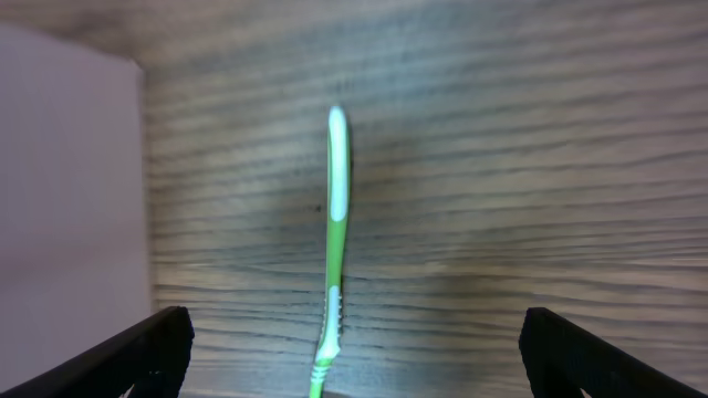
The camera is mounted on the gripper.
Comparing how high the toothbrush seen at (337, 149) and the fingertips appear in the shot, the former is higher.
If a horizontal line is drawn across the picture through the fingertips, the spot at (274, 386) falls below it.
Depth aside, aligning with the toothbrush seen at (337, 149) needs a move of 0.6 centimetres to the left and 2.5 centimetres up.
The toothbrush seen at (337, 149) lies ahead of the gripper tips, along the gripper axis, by 7.9 centimetres.
